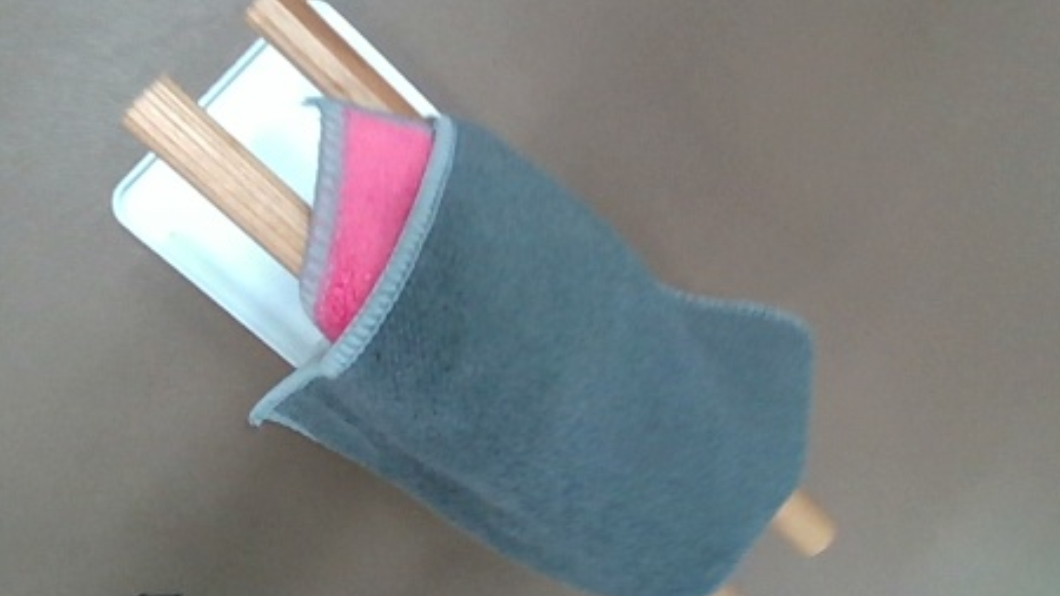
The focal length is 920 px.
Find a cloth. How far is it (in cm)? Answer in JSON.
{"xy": [606, 422], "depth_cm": 24.0}
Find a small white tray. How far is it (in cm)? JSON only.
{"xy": [255, 100], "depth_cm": 32.9}
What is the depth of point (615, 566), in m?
0.241
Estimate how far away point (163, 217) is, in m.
0.323
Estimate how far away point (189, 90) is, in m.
0.325
